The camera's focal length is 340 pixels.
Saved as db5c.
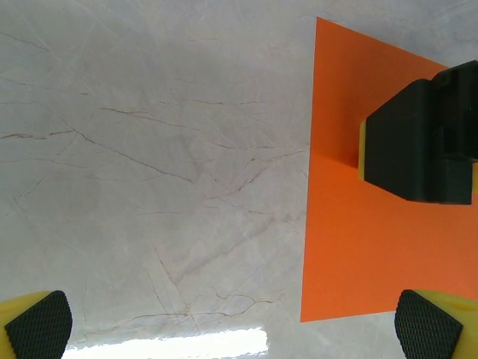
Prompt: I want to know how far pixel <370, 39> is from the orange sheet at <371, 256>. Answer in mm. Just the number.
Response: 150

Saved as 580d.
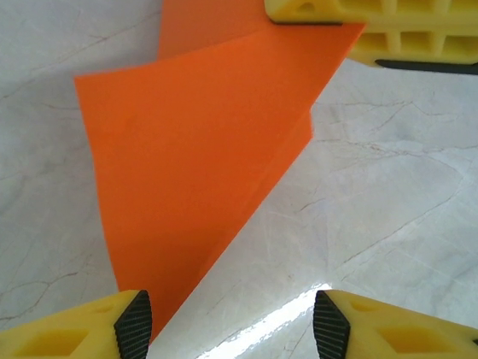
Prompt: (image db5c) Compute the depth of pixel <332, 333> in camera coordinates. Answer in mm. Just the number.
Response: 212

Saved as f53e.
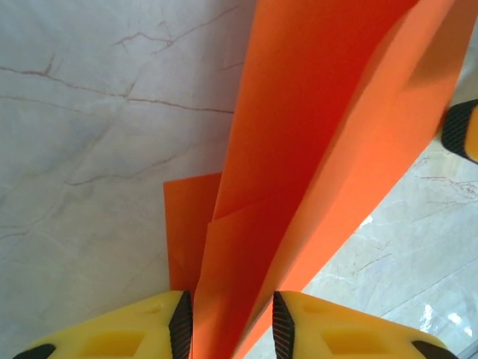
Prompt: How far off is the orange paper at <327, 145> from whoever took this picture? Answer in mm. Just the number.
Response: 94

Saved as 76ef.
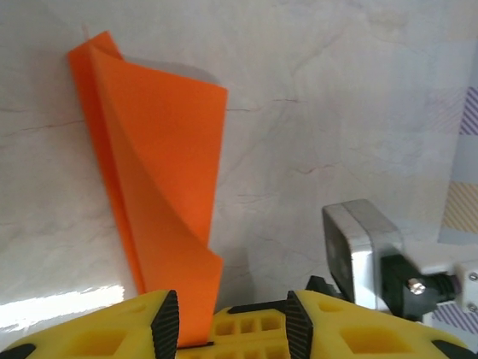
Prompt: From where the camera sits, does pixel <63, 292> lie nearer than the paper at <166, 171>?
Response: Yes.

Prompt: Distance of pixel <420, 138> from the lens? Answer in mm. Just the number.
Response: 422

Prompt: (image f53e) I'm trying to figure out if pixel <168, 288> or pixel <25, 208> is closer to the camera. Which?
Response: pixel <25, 208>

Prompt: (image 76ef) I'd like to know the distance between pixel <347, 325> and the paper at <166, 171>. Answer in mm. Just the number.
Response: 106

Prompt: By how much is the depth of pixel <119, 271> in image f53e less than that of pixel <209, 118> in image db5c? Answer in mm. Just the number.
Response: 96

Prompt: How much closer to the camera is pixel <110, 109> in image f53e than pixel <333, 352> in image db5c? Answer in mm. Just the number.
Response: 145

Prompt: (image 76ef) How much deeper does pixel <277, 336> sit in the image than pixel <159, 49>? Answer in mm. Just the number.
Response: 23

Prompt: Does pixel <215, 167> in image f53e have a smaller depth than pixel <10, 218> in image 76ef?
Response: Yes.

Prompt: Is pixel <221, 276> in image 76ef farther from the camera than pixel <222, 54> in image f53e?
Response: Yes.

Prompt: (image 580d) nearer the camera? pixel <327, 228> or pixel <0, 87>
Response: pixel <0, 87>

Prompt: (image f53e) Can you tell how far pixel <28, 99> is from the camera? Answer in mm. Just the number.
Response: 60

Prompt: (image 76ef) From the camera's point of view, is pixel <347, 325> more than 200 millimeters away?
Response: No.

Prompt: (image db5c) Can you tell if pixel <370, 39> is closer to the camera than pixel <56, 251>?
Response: No.

